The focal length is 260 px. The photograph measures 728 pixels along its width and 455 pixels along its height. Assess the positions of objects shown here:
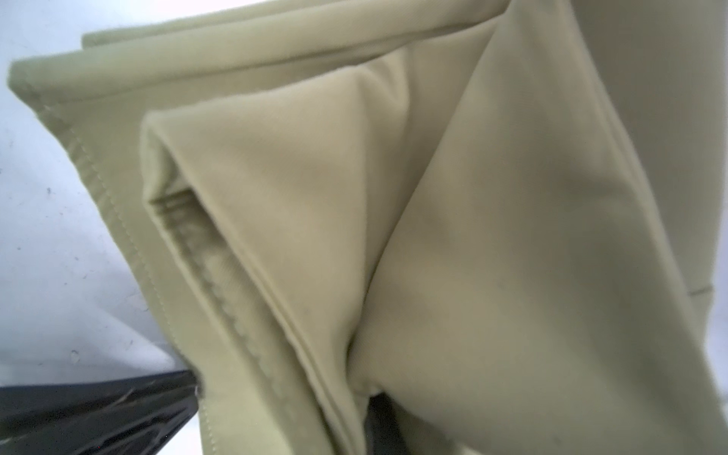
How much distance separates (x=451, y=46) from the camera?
9.6 centimetres

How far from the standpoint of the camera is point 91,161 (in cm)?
9.9

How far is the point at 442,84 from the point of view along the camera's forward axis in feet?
0.324

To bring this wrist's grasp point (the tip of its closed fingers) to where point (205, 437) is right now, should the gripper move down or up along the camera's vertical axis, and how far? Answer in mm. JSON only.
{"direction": "down", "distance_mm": 51}

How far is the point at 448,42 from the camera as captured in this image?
0.096 metres

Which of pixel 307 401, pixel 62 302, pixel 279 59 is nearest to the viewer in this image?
pixel 307 401

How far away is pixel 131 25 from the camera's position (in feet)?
0.327

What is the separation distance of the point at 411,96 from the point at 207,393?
15.9cm

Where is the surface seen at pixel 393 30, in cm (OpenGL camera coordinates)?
(1.4, 6.9, -9.5)

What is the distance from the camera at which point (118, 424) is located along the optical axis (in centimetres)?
9.3

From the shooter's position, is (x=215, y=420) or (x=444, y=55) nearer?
(x=444, y=55)

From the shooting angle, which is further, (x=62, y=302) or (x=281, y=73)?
(x=62, y=302)

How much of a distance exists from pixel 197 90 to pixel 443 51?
93 mm

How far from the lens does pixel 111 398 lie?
0.326ft

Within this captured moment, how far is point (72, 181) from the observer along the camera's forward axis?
110 millimetres

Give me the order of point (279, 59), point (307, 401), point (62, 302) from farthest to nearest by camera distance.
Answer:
point (62, 302), point (279, 59), point (307, 401)

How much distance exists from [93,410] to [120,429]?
0.012 metres

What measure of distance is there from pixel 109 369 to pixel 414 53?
0.648ft

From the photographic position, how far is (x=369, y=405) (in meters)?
0.079

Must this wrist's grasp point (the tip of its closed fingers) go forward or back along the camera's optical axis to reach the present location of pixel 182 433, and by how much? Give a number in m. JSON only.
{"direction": "forward", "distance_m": 0.037}

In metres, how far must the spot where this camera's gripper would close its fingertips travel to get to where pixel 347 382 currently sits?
0.015

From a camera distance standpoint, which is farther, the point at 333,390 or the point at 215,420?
the point at 215,420

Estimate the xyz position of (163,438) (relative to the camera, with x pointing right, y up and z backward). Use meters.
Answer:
(-0.082, -0.085, -0.109)

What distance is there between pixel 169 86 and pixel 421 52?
95 mm

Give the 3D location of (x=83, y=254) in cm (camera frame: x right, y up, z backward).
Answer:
(-12.6, -1.2, -11.8)

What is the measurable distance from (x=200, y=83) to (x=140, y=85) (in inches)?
0.84

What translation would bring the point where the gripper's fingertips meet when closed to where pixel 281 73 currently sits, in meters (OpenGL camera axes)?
(-0.029, 0.105, -0.002)
